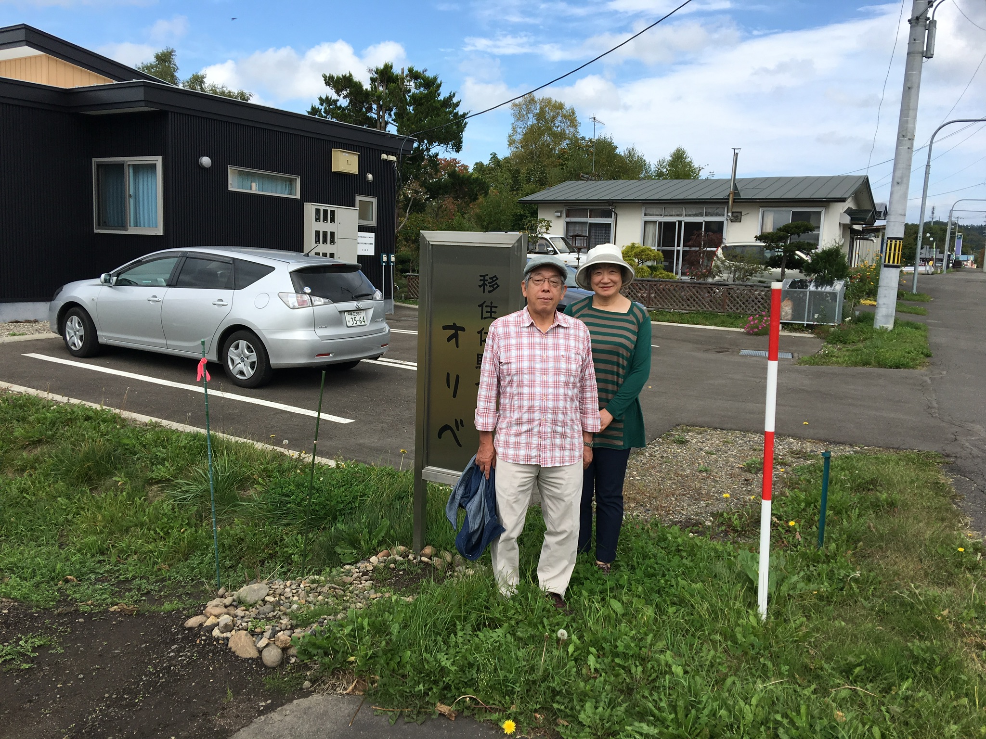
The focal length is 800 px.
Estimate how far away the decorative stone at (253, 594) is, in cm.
393.0
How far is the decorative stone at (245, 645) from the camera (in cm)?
350.6
